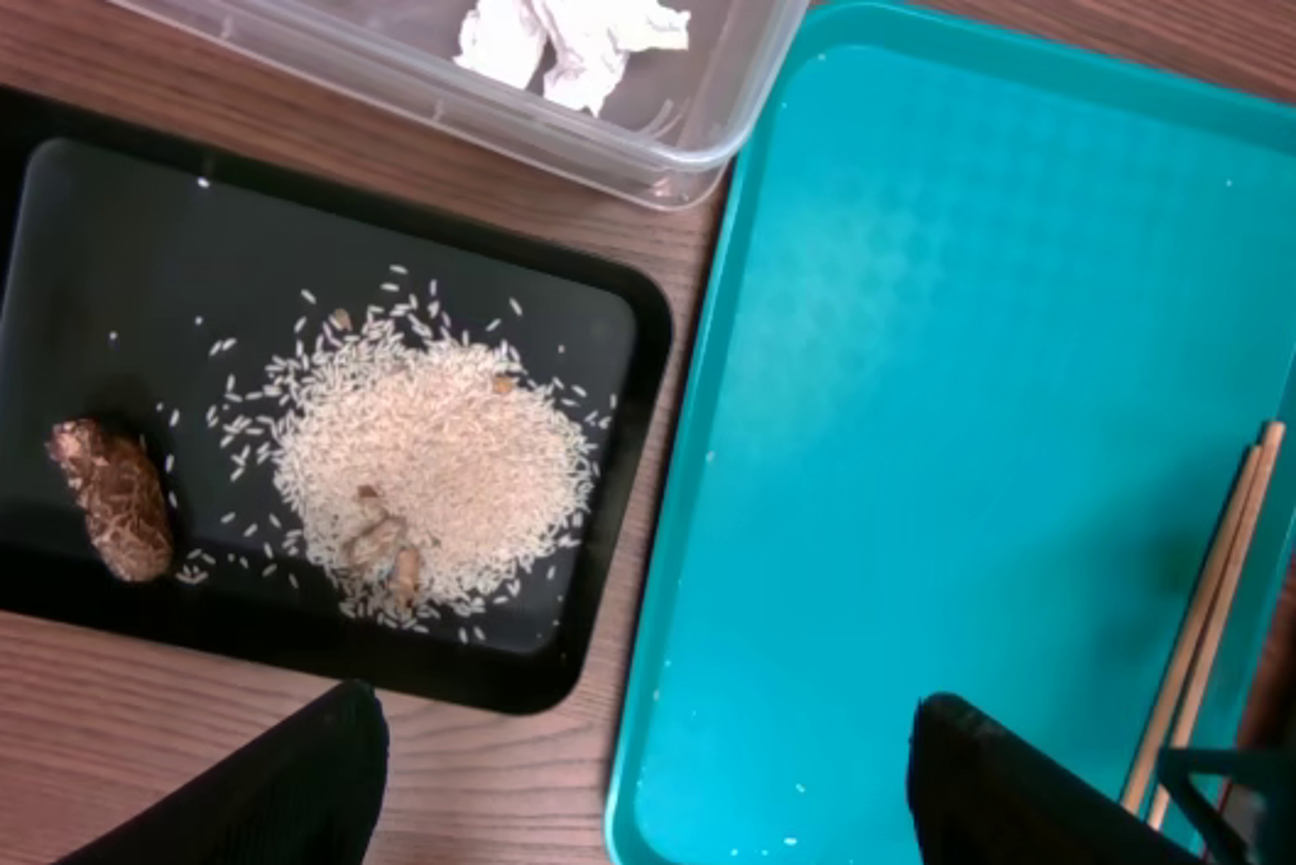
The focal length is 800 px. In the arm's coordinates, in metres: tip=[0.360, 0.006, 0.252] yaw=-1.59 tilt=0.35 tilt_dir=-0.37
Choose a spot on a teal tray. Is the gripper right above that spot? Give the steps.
Teal tray: at (1054, 241)
Where the gripper would land: (575, 447)
Gap right in the image ~ 0.217 m
Gap up in the image ~ 0.094 m
Image right, in the arm's axes = (cos(yaw), sin(yaw)) = (cos(-1.59), sin(-1.59)) = (-0.019, -1.000)
Image up, in the arm's axes = (-sin(yaw), cos(yaw)) = (1.000, -0.019)
Move = gap right * image right + gap up * image up = 0.217 * (-0.019, -1.000) + 0.094 * (1.000, -0.019) = (0.090, -0.219) m
Goal = tip + move = (0.360, 0.006) + (0.090, -0.219) = (0.450, -0.213) m
Length of the move = sqrt(0.090**2 + (-0.219)**2) = 0.237 m
Lined up (within 0.02 m)? 0.237 >= 0.02, so no
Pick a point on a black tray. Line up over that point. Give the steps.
Black tray: at (96, 231)
Where the gripper would land: (575, 447)
Gap right in the image ~ -0.190 m
Gap up in the image ~ 0.086 m
Image right, in the arm's axes = (cos(yaw), sin(yaw)) = (cos(-1.59), sin(-1.59)) = (-0.019, -1.000)
Image up, in the arm's axes = (-sin(yaw), cos(yaw)) = (1.000, -0.019)
Move = gap right * image right + gap up * image up = -0.190 * (-0.019, -1.000) + 0.086 * (1.000, -0.019) = (0.090, 0.188) m
Goal = tip + move = (0.360, 0.006) + (0.090, 0.188) = (0.450, 0.194) m
Length of the move = sqrt(0.090**2 + 0.188**2) = 0.208 m
Lined up before the move (within 0.02 m)? 0.208 >= 0.02, so no
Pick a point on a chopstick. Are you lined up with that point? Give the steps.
Chopstick: at (1262, 454)
Where the gripper would land: (575, 447)
Gap right in the image ~ 0.334 m
Gap up in the image ~ -0.005 m
Image right, in the arm's axes = (cos(yaw), sin(yaw)) = (cos(-1.59), sin(-1.59)) = (-0.019, -1.000)
Image up, in the arm's axes = (-sin(yaw), cos(yaw)) = (1.000, -0.019)
Move = gap right * image right + gap up * image up = 0.334 * (-0.019, -1.000) + (-0.005) * (1.000, -0.019) = (-0.011, -0.334) m
Goal = tip + move = (0.360, 0.006) + (-0.011, -0.334) = (0.349, -0.328) m
Length of the move = sqrt((-0.011)**2 + (-0.334)**2) = 0.334 m
Lined up (within 0.02 m)? 0.334 >= 0.02, so no
